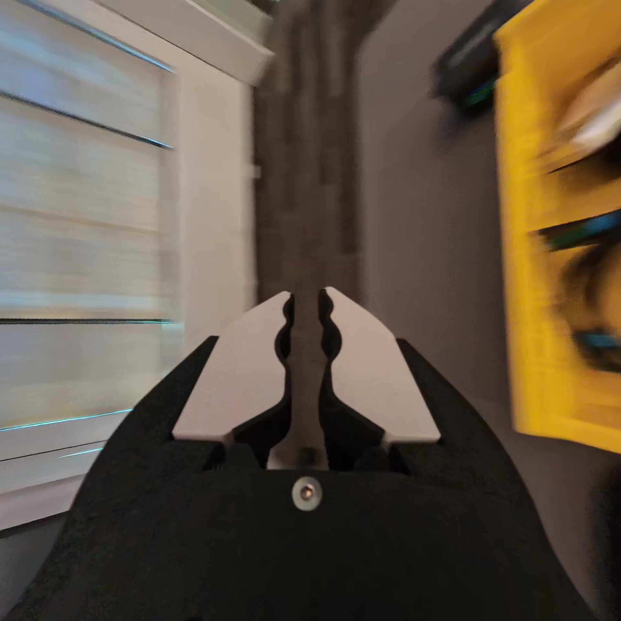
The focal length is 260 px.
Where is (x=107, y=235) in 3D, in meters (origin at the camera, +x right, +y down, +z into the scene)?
(-1.610, -0.590, 2.063)

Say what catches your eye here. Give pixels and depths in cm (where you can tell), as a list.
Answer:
- pale window blind (84,208)
- yellow bin (516,235): 17.5 cm

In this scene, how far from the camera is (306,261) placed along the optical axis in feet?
6.17

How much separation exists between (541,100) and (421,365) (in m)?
0.27

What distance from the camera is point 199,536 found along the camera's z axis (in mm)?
44

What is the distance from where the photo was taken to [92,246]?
201.1 centimetres

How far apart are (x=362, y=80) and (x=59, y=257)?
2419mm

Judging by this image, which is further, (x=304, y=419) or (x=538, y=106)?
(x=304, y=419)

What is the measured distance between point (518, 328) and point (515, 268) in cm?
4.1

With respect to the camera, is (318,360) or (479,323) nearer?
(479,323)

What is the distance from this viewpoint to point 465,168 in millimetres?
296

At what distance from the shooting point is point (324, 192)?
1713 millimetres

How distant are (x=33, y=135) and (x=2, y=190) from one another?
456 mm

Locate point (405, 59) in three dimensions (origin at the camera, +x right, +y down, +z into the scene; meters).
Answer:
(0.132, -0.348, 0.362)

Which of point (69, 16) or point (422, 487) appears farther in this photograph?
point (69, 16)

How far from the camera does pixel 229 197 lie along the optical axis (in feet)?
8.44

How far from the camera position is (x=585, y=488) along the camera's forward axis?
216 millimetres

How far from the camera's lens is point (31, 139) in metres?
1.84
